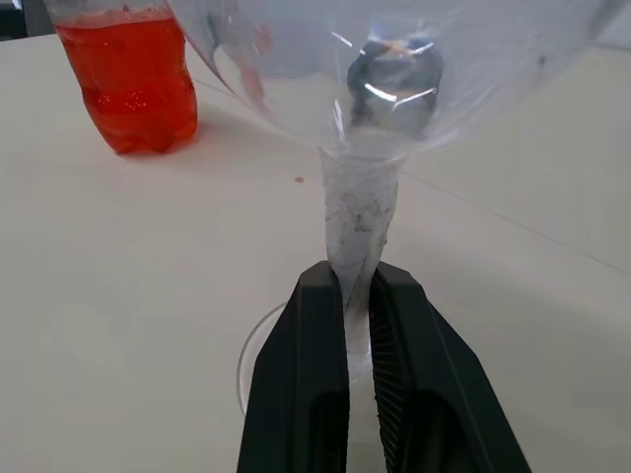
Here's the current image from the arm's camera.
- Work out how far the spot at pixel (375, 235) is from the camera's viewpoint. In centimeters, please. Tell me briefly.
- It's 7.8 centimeters away.
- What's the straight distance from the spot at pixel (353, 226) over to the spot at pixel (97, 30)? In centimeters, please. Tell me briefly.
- About 20.2 centimeters, straight-line.
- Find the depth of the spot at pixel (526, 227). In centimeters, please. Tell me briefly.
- Roughly 20.6 centimeters from the viewpoint.
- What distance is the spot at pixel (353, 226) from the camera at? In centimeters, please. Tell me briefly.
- The camera is 7.7 centimeters from the spot at pixel (353, 226).
